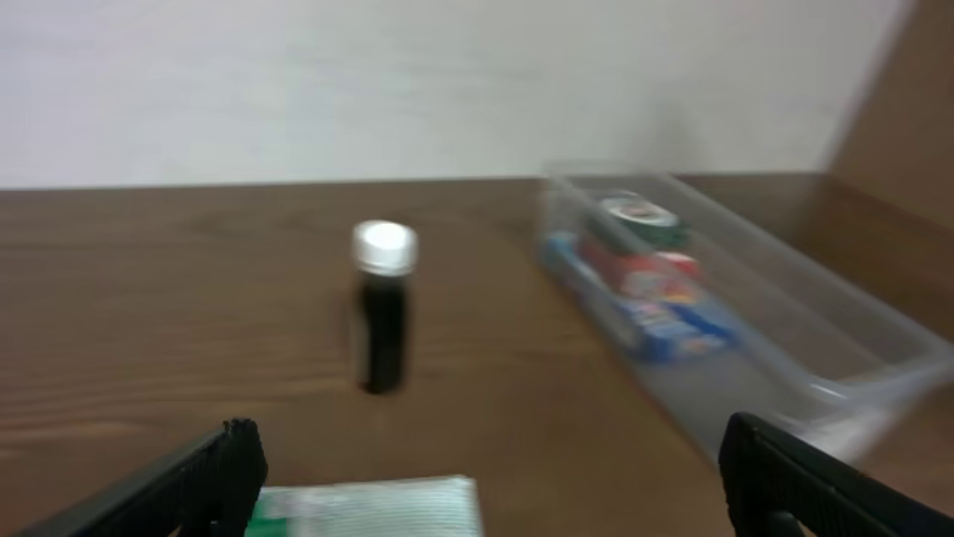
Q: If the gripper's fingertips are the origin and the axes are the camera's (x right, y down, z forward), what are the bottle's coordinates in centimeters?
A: (-5.4, -5.1, 18.5)
